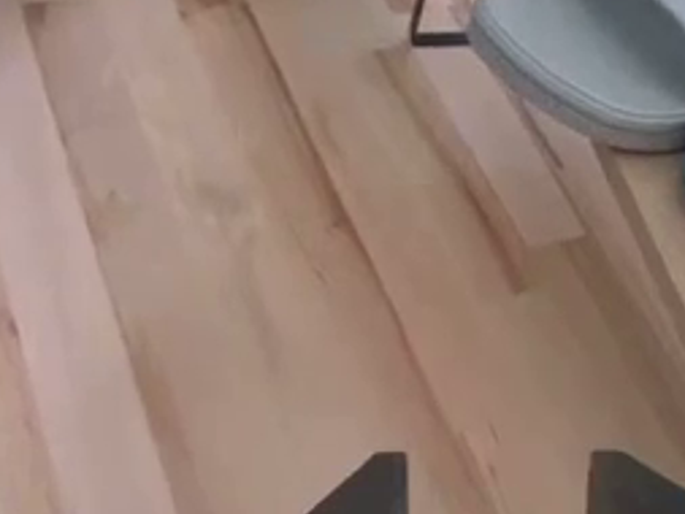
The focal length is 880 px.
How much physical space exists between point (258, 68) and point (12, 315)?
220 mm

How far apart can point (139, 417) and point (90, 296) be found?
0.075m

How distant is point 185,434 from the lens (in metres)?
0.425

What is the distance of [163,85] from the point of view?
55.4 centimetres

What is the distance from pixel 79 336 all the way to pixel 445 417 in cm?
19.0

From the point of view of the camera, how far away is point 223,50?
0.576 metres

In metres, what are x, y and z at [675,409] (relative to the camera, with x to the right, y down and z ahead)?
(0.182, 0.084, 0.456)

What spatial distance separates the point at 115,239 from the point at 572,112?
26.5 centimetres

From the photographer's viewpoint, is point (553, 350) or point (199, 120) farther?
point (199, 120)

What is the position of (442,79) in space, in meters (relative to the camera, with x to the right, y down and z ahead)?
(0.067, -0.116, 0.581)

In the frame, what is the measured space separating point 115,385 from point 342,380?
0.369 ft

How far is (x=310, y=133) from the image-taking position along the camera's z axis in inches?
21.39

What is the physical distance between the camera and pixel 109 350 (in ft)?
1.468

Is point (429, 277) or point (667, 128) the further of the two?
point (429, 277)

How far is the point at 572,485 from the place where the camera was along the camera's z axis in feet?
1.393

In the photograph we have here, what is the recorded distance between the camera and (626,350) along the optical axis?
1.557ft

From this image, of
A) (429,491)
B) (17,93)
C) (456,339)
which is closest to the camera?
(429,491)

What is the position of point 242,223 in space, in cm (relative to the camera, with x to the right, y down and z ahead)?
(-5.5, -1.8, 50.0)

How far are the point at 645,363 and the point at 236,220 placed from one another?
0.244 meters

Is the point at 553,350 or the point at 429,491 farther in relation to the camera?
the point at 553,350

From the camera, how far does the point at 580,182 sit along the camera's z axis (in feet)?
1.781

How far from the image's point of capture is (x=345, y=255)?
0.494 meters

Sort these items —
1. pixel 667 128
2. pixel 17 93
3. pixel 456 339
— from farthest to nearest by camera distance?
pixel 17 93 > pixel 456 339 > pixel 667 128
